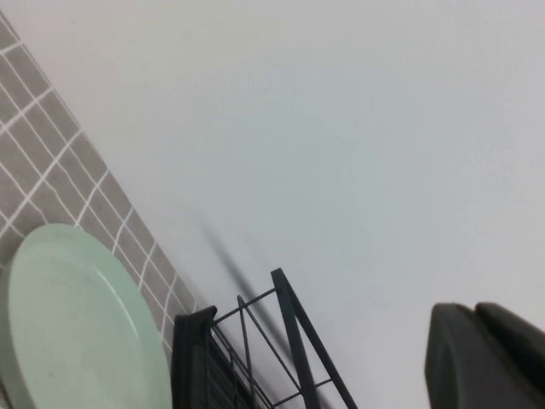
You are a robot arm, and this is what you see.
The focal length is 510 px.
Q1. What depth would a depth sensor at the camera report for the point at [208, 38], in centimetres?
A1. 50.0

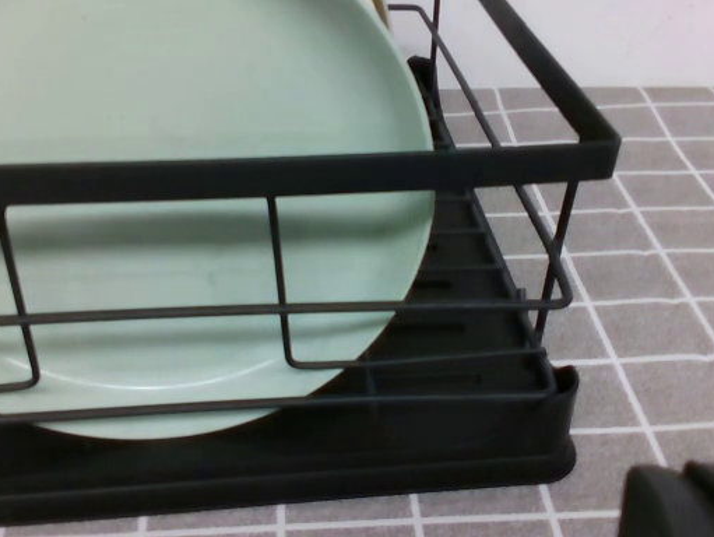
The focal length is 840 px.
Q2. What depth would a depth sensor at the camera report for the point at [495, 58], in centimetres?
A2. 56.7

